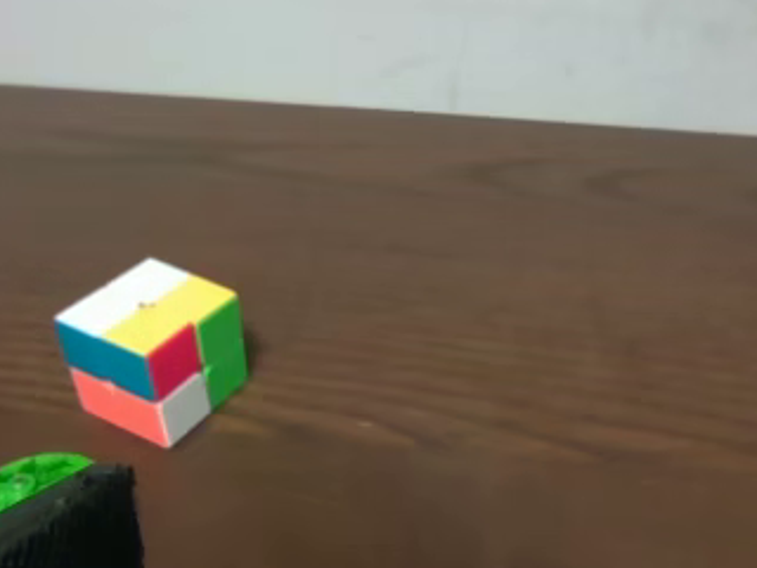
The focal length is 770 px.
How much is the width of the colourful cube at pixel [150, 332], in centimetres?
7.5 cm.
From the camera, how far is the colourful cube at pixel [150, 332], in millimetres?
292 mm.
